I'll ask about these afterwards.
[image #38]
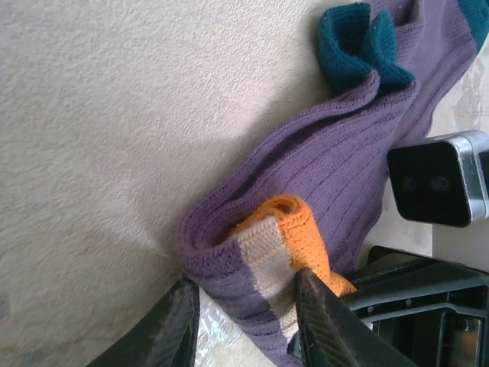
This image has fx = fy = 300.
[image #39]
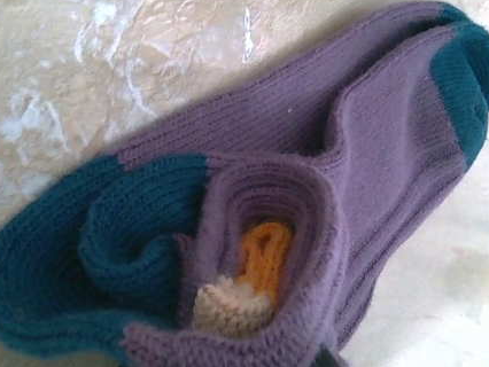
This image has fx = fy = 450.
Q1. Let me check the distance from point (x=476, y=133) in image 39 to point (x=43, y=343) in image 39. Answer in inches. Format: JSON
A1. {"value_in": 5.8}

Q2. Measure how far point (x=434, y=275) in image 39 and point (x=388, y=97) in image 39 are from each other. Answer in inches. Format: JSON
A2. {"value_in": 5.1}

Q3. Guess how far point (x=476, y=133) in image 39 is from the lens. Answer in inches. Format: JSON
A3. {"value_in": 6.2}

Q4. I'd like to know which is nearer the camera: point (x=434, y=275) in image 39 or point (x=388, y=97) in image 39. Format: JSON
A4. {"value": "point (x=388, y=97) in image 39"}

